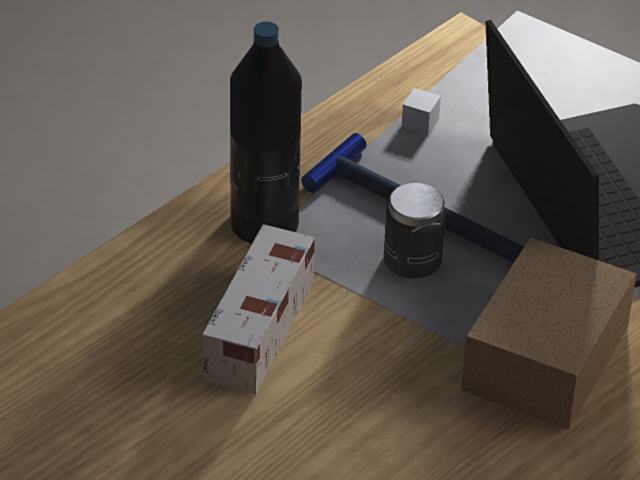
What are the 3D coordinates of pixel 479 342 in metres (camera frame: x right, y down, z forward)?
(0.186, 0.119, 2.621)

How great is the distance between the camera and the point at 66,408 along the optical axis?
2.65 meters

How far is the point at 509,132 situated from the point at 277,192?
0.33m

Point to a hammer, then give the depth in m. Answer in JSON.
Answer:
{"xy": [386, 187], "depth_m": 2.921}

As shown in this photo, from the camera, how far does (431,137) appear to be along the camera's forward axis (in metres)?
3.04

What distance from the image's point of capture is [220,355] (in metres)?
2.65

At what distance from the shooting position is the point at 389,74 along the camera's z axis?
3135mm

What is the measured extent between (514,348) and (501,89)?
0.44m

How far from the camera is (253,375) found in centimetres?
265.4

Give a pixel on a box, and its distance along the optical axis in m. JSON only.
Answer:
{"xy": [258, 309], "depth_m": 2.671}

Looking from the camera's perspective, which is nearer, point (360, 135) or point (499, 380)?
point (499, 380)

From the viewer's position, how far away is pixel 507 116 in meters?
2.92

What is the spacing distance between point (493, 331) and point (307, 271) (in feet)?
0.89

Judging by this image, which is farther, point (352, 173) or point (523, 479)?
point (352, 173)

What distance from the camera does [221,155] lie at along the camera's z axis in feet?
13.60

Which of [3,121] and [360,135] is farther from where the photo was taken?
[3,121]

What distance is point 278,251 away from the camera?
2747mm

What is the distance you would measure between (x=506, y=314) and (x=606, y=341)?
5.02 inches

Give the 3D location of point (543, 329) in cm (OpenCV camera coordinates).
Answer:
(26.2, 10.5, 263.6)
